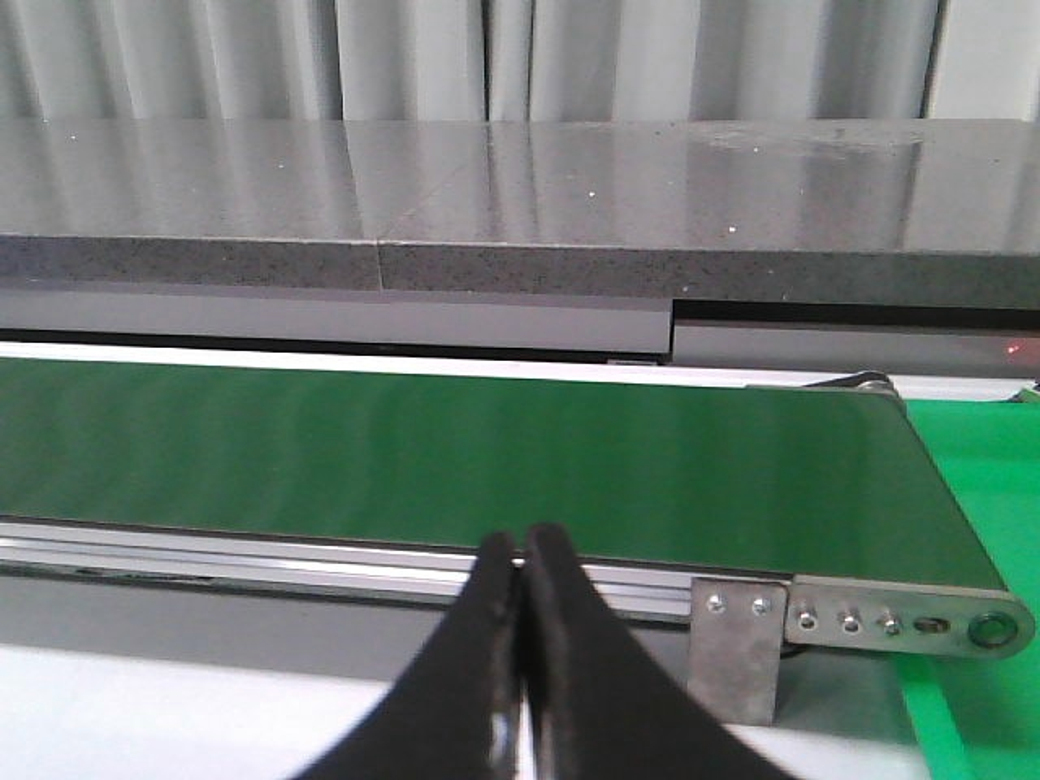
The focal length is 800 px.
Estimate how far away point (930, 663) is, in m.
0.299
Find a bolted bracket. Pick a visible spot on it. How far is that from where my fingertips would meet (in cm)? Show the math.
Where the fingertips would meet: pixel (535, 590), depth ≈ 11.7 cm
Bolted bracket: pixel (735, 613), depth ≈ 29.8 cm
Forward = object depth - fingertip depth = 29.8 - 11.7 = 18.1 cm
Right of the fingertips ≈ 7.9 cm
Down from the fingertips ≈ 5.8 cm
Straight-line distance = sqrt(forward^2 + right^2 + down^2) = sqrt(18.1^2 + 7.9^2 + 5.8^2) = 20.6 cm
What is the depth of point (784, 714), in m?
0.325
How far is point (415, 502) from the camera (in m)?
0.339
